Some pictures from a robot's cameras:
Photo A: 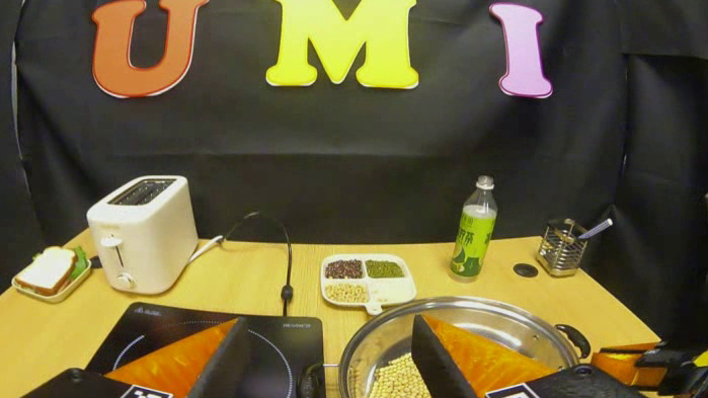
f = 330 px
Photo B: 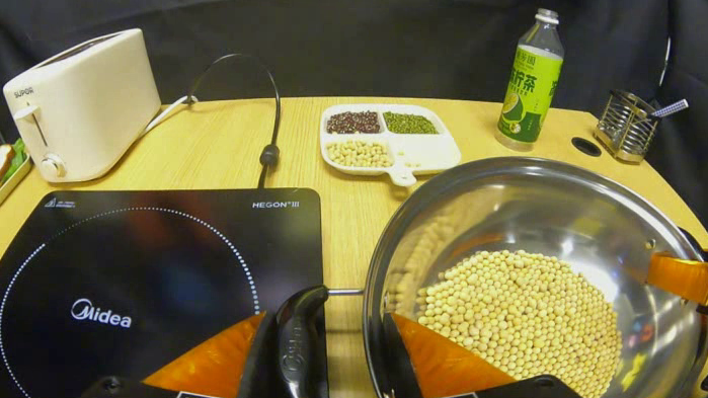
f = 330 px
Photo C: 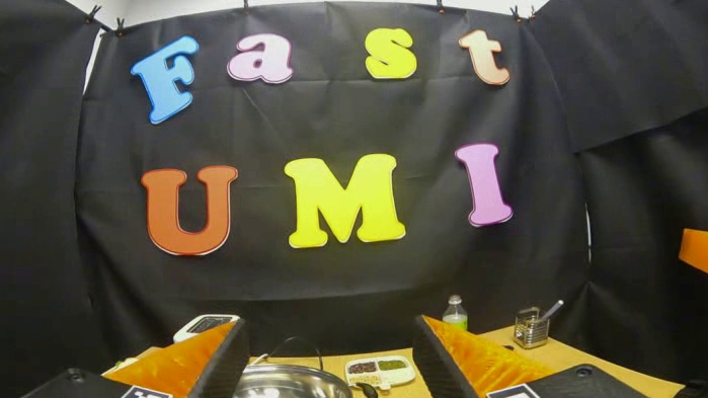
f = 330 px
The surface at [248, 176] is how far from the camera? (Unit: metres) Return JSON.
{"result_m": 0.948}
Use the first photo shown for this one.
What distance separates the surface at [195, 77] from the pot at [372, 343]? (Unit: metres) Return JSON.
{"result_m": 0.683}
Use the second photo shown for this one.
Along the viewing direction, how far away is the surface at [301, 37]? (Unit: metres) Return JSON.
{"result_m": 0.487}
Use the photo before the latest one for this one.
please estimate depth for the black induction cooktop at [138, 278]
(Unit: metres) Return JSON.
{"result_m": 0.160}
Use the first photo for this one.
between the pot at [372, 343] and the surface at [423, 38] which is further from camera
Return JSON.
{"result": "surface at [423, 38]"}
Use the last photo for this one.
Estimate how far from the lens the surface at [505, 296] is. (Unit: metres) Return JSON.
{"result_m": 0.909}
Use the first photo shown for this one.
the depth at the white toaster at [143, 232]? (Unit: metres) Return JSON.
{"result_m": 0.389}
